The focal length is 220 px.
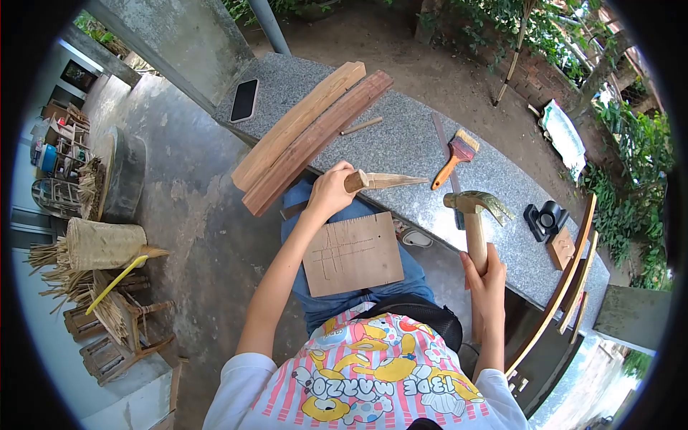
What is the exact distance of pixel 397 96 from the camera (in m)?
0.505

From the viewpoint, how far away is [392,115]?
1.633 ft

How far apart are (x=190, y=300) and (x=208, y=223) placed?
54.7cm

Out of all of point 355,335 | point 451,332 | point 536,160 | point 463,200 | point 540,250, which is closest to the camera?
point 463,200

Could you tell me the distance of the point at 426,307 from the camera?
0.383 metres

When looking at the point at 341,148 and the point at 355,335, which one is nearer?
the point at 355,335

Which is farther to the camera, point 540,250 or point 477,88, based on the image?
point 477,88

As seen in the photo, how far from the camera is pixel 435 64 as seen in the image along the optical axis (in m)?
1.535

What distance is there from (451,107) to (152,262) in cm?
265.1

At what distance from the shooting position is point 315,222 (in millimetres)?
386

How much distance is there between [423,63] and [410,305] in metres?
2.014

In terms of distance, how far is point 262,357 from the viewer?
0.258 meters

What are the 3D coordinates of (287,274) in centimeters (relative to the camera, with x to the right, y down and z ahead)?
(-10.6, 10.0, 37.3)

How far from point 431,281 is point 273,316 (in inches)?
35.71

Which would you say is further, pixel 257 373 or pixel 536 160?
pixel 536 160

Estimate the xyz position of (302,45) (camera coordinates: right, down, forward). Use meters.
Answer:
(-0.450, -1.718, 1.649)

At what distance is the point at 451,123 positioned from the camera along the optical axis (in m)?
0.487

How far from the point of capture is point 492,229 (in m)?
0.448

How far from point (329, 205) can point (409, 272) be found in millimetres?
250

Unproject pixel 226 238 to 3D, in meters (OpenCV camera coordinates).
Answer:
(-0.688, 0.112, 1.118)

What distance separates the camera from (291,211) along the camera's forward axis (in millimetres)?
505

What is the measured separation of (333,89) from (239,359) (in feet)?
1.921

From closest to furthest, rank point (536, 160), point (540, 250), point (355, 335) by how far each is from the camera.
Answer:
point (355, 335), point (540, 250), point (536, 160)
